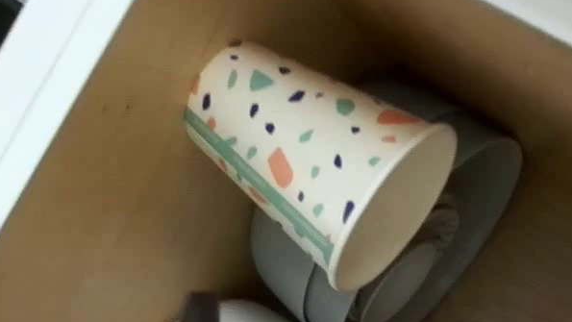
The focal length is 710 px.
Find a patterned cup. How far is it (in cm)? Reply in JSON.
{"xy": [333, 158], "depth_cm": 29.6}
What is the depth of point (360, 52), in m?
0.446
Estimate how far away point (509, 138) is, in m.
0.422
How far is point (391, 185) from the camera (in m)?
0.292
